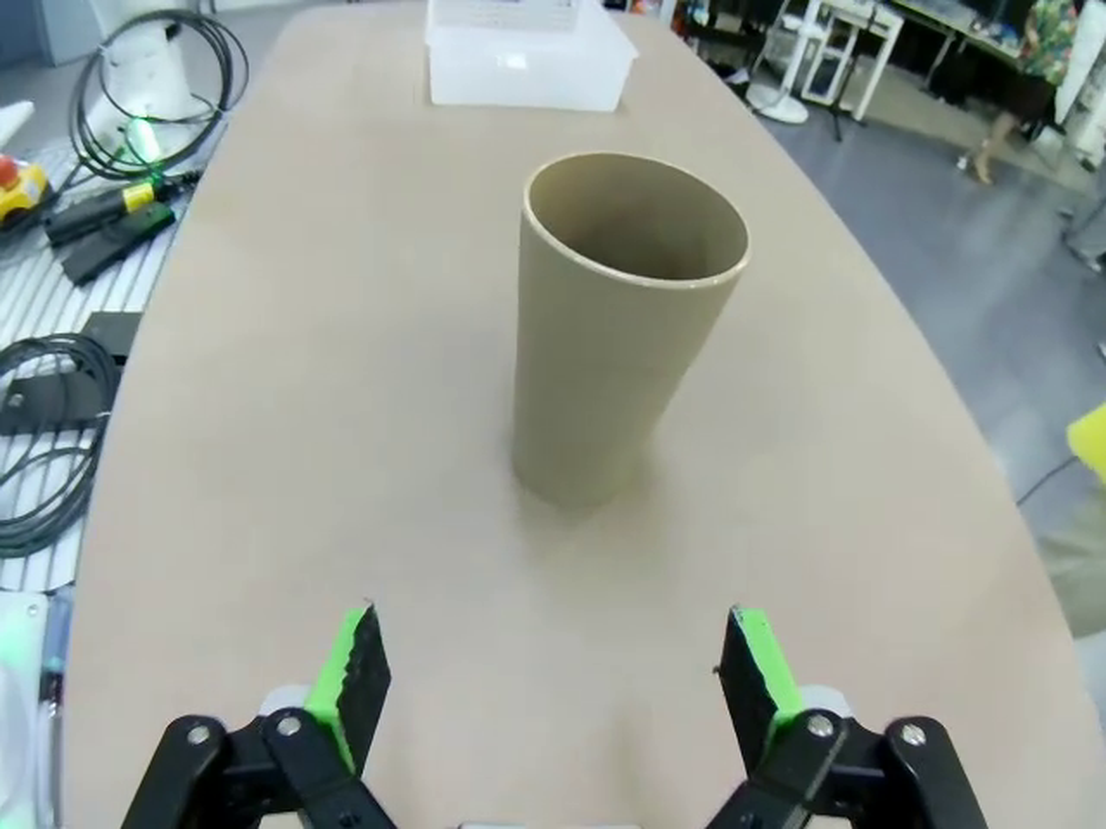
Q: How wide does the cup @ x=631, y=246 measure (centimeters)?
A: Around 7.3 cm across.
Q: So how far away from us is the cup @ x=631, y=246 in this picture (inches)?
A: 10.3 in from the camera.
